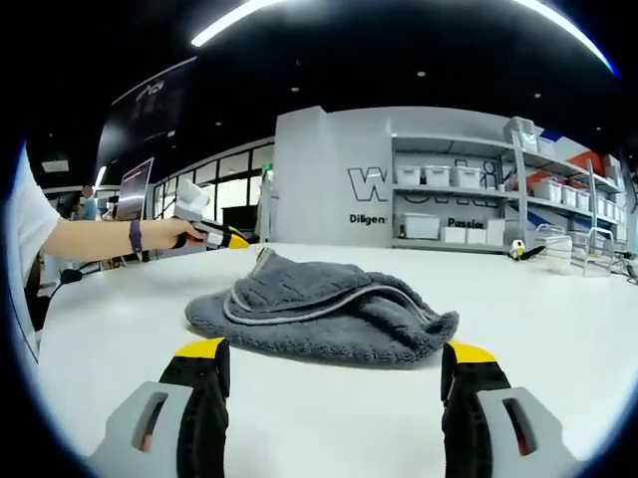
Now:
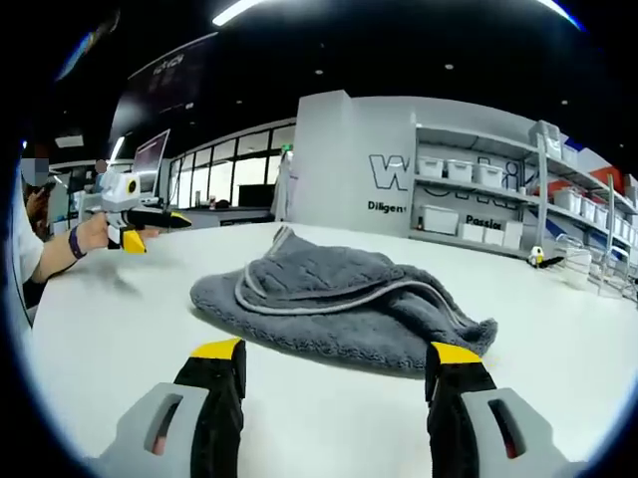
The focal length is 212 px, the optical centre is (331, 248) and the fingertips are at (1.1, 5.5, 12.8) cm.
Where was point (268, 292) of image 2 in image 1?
[252, 306]
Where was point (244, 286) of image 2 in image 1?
[231, 302]
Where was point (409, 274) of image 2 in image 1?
[376, 280]
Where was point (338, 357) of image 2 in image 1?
[312, 354]
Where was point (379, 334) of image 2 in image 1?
[349, 333]
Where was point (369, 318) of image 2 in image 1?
[342, 321]
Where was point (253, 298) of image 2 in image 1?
[239, 312]
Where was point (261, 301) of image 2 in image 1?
[247, 314]
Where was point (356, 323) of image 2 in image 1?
[329, 326]
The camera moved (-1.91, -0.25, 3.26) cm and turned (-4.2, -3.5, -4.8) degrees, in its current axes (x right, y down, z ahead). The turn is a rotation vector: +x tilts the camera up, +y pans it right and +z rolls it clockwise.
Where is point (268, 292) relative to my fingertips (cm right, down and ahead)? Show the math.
Same point in image 1: (252, 306)
Lens distortion: small
Corrected for the turn = (252, 306) rotated by (4.2, 3.5, 4.8) degrees = (264, 283)
Disparity in y = 283 - 292 = -9 px, too small to triangulate
Estimated depth ~ 23.3 cm
Right of the camera ~ -7.3 cm
Down from the camera ~ 5.0 cm
Offset = (right, down, depth) - fingertips = (-7.3, 5.0, 23.3) - (1.1, 5.5, 12.8) = (-8.4, -0.5, 10.5) cm
Between the fingers? no
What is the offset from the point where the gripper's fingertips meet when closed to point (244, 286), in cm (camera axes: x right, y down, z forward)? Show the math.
Same point in image 1: (231, 302)
Lens distortion: small
Corrected for the turn = (231, 302) rotated by (4.2, 3.5, 4.8) degrees = (244, 277)
Disparity in y = 277 - 286 = -9 px, too small to triangulate
Estimated depth ~ 22.8 cm
Right of the camera ~ -10.1 cm
Down from the camera ~ 4.3 cm
Offset = (right, down, depth) - fingertips = (-10.1, 4.3, 22.8) - (1.1, 5.5, 12.8) = (-11.2, -1.2, 10.0) cm
Between the fingers? no
